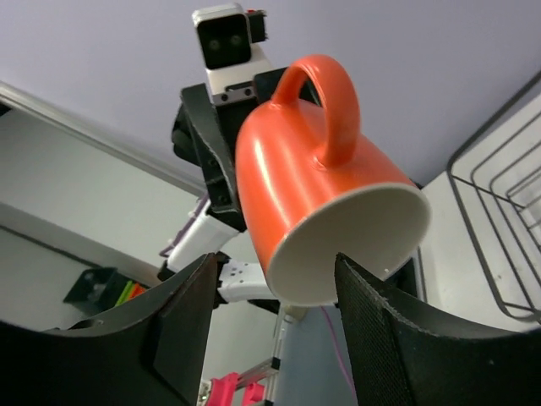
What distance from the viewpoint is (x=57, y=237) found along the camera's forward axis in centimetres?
229.9

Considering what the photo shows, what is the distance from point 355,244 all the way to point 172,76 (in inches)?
23.31

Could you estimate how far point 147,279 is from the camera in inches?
96.73

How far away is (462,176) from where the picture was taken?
587 mm

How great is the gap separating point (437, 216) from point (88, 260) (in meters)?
2.511

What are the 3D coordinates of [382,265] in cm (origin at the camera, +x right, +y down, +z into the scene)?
(5.4, 2.9, 17.2)

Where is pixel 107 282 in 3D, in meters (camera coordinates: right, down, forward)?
(-1.108, 0.487, 2.158)

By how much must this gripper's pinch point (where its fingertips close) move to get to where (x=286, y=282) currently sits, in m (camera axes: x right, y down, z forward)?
(0.006, 0.017, 0.005)

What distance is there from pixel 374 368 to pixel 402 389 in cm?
2.0

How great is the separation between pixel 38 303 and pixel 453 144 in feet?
8.409

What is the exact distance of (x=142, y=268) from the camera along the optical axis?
2374 mm

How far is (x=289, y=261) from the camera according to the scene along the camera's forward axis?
15.2 cm

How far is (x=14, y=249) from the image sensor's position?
2.278m

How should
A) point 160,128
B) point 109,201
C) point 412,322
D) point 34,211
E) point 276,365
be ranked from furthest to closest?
point 109,201 → point 34,211 → point 276,365 → point 160,128 → point 412,322

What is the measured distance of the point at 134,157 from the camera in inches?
31.17

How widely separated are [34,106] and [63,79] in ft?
0.401

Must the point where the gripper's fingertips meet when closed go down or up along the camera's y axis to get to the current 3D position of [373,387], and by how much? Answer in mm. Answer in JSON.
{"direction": "down", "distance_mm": 31}

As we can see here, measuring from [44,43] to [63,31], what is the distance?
0.201ft

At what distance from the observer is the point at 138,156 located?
0.795m

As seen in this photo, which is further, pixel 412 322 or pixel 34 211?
pixel 34 211

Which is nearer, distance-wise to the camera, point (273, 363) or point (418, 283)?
point (418, 283)

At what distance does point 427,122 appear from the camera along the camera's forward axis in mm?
619

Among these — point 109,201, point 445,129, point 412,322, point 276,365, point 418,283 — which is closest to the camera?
point 412,322

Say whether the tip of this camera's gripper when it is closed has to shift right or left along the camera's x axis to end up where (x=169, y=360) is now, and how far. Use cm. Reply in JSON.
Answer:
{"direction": "left", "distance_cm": 2.6}

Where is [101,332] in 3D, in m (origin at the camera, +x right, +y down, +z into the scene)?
(-0.033, 0.023, 0.061)

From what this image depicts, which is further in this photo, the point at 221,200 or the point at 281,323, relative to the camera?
the point at 281,323

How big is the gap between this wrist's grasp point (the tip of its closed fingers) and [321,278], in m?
0.035
